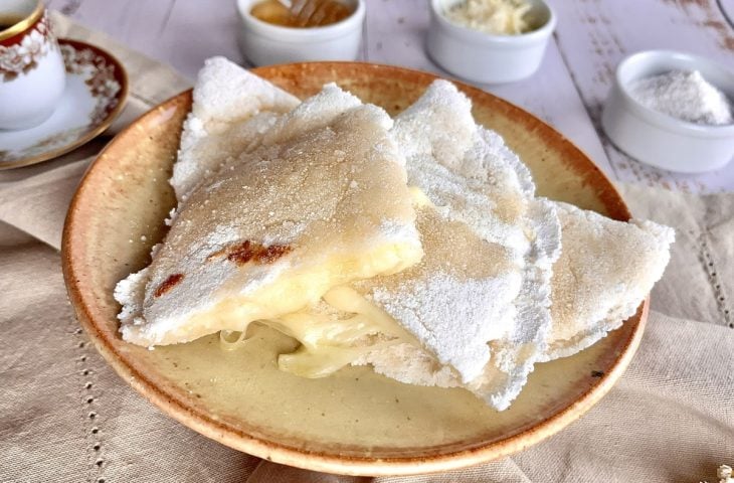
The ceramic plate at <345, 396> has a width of 9.4 in.
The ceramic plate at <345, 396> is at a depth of 16.9 in.
